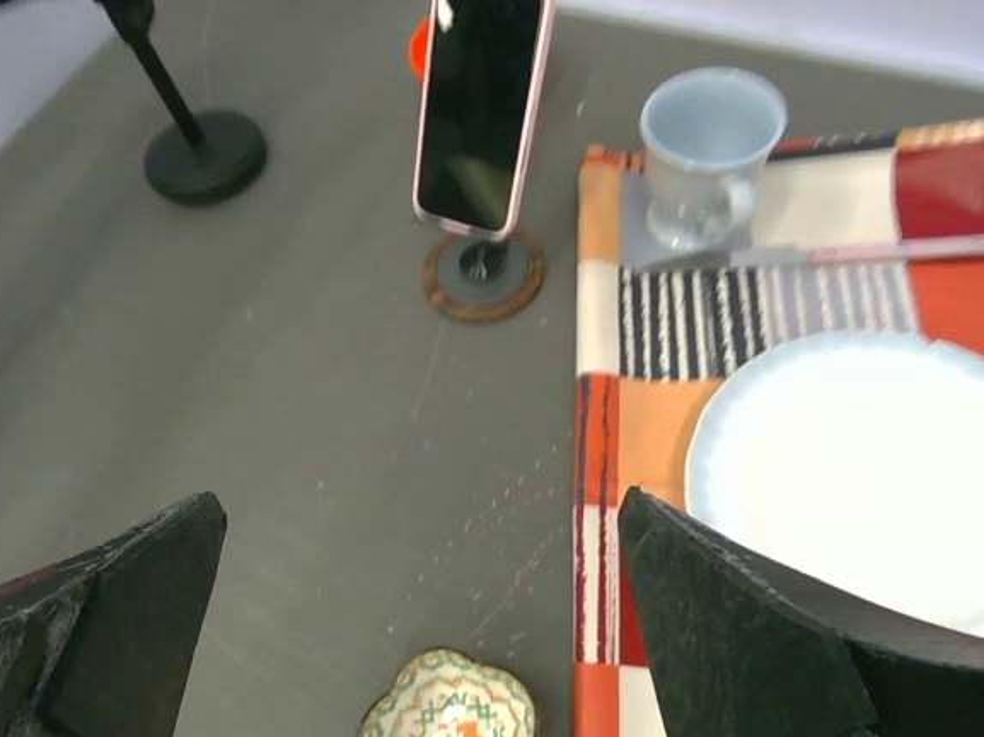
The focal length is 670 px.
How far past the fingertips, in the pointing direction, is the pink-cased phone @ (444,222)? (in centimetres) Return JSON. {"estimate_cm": 31.1}
